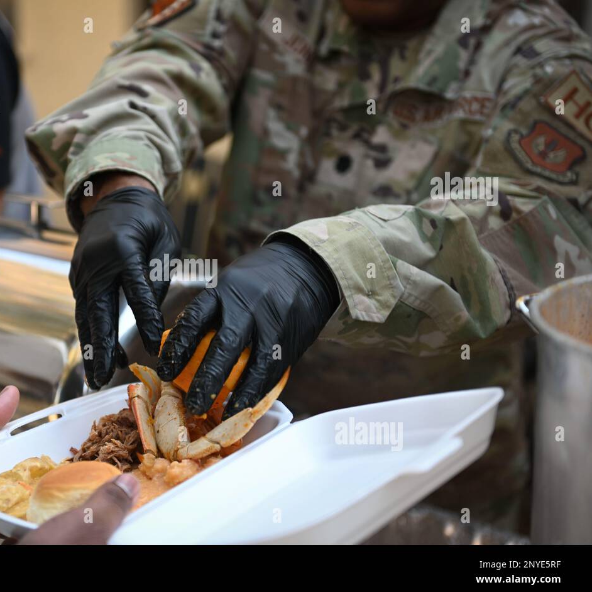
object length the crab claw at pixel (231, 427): 4.3 inches.
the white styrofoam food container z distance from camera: 31.8 inches.
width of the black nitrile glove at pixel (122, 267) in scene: 3.4 inches.
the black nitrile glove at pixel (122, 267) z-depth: 37.4 inches.
